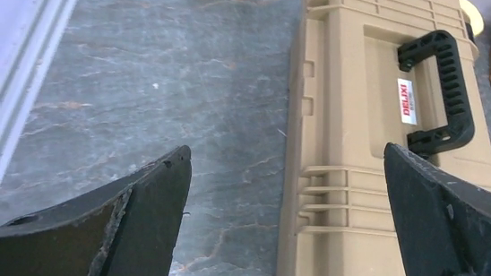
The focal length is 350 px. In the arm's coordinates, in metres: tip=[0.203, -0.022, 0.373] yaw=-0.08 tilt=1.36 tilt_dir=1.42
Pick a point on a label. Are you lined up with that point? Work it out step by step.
Label: at (405, 85)
Going straight down, the gripper lands at: (208, 248)
Error right in the picture ≈ 0.195 m
Error up in the picture ≈ 0.166 m
Picture right, in the arm's axes = (cos(yaw), sin(yaw)) = (cos(-0.08), sin(-0.08)) = (0.997, -0.080)
Picture up, in the arm's axes = (-sin(yaw), cos(yaw)) = (0.080, 0.997)
Move = error right * picture right + error up * picture up = 0.195 * (0.997, -0.080) + 0.166 * (0.080, 0.997) = (0.208, 0.150) m
Target = tip + move = (0.203, -0.022) + (0.208, 0.150) = (0.411, 0.128) m
Length of the move = sqrt(0.208^2 + 0.150^2) = 0.256 m
Lined up (within 0.02 m)? 0.256 >= 0.02, so no
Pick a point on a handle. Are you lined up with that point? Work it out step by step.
Handle: at (439, 45)
Going straight down, the gripper lands at: (208, 248)
Error right in the picture ≈ 0.209 m
Error up in the picture ≈ 0.190 m
Picture right, in the arm's axes = (cos(yaw), sin(yaw)) = (cos(-0.08), sin(-0.08)) = (0.997, -0.080)
Picture up, in the arm's axes = (-sin(yaw), cos(yaw)) = (0.080, 0.997)
Move = error right * picture right + error up * picture up = 0.209 * (0.997, -0.080) + 0.190 * (0.080, 0.997) = (0.224, 0.173) m
Target = tip + move = (0.203, -0.022) + (0.224, 0.173) = (0.427, 0.151) m
Length of the move = sqrt(0.224^2 + 0.173^2) = 0.283 m
Lined up (within 0.02 m)? 0.283 >= 0.02, so no
